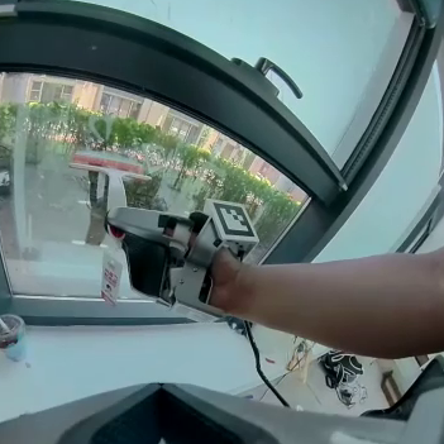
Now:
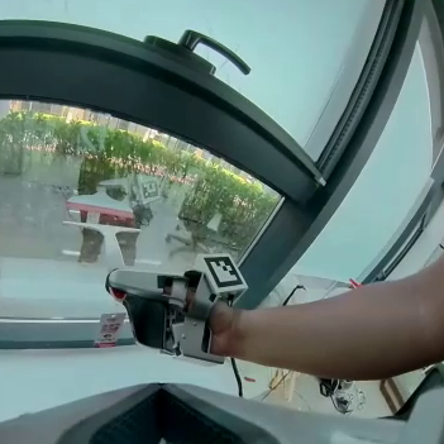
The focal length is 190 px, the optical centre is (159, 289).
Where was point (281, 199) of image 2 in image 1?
[307, 200]
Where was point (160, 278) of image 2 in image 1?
moved
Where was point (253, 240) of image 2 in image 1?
[279, 237]
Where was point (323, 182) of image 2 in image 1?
[345, 187]
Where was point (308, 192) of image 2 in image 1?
[332, 195]
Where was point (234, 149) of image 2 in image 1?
[283, 157]
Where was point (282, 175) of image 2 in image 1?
[314, 180]
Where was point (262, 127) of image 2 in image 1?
[307, 142]
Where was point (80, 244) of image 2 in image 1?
hidden
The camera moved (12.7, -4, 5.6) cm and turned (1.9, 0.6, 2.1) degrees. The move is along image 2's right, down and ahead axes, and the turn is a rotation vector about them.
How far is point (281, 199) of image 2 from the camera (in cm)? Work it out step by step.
Match in image 1: (307, 200)
Lens distortion: too large to triangulate
Depth ≈ 48.9 cm
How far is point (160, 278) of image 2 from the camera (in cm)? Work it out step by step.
Match in image 1: it moved, so can't triangulate
Depth ≈ 25.0 cm
